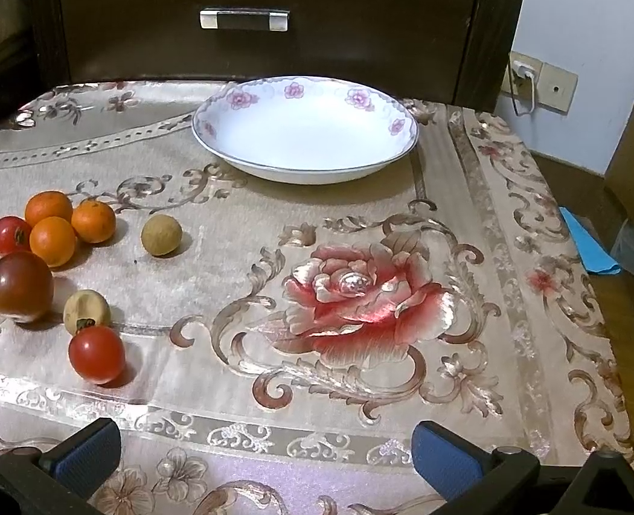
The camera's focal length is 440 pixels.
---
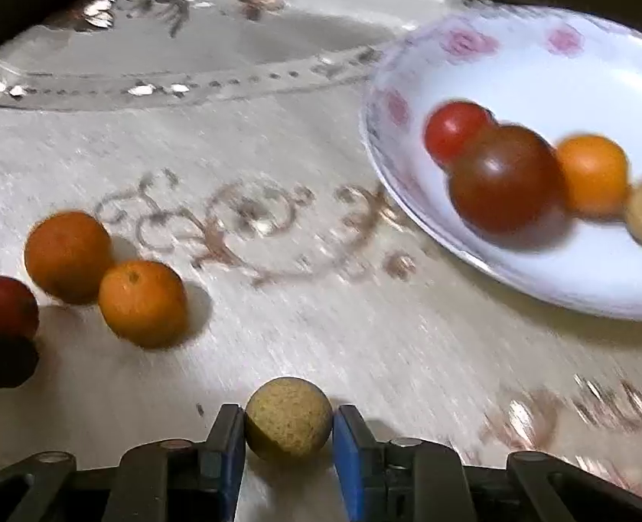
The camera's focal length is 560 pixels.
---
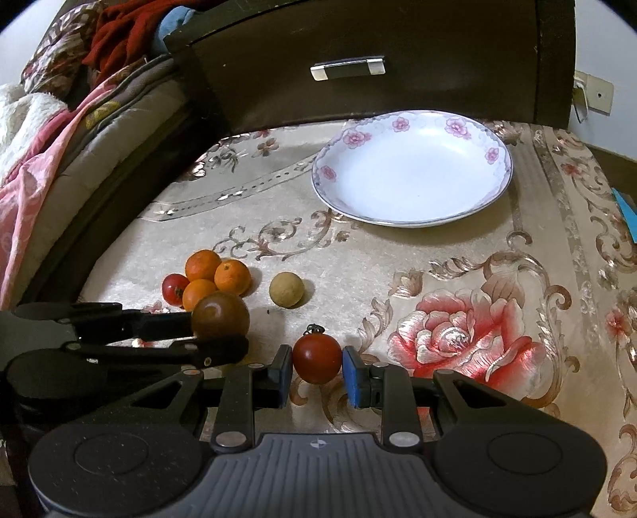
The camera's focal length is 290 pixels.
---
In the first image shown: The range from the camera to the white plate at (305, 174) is 28.9cm.
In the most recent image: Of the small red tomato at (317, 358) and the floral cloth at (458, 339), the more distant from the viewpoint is the floral cloth.
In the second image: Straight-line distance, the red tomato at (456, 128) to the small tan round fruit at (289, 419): 13.1cm.
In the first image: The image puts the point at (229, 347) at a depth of 22.2cm.
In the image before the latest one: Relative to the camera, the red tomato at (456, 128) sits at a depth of 21.0cm.
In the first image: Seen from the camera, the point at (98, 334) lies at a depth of 19.3cm.
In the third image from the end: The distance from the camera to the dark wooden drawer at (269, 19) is 39.9cm.
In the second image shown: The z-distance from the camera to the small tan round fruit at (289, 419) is 13.4cm.
